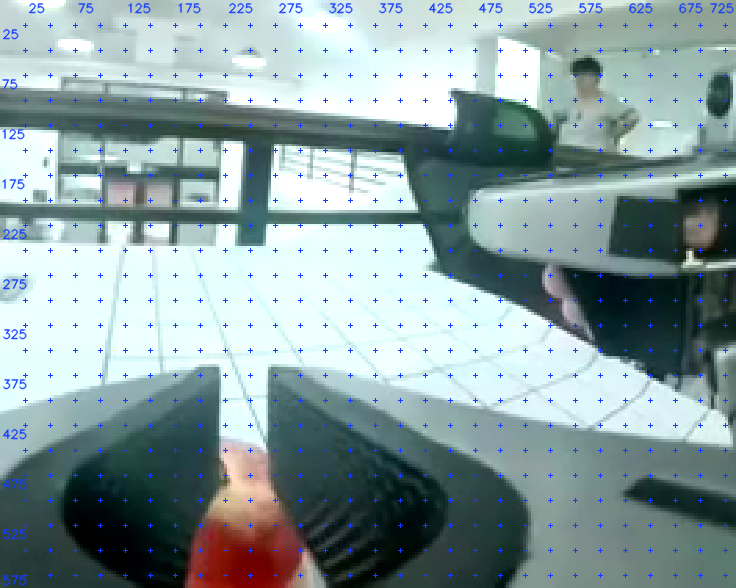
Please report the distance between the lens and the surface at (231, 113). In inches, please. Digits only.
27.9
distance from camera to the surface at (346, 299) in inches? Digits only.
22.8
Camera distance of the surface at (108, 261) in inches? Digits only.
21.1
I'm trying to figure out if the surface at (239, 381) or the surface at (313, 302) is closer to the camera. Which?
surface at (239, 381)
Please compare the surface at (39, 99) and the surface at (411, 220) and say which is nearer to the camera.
surface at (39, 99)
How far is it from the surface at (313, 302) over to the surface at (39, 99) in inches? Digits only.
23.1
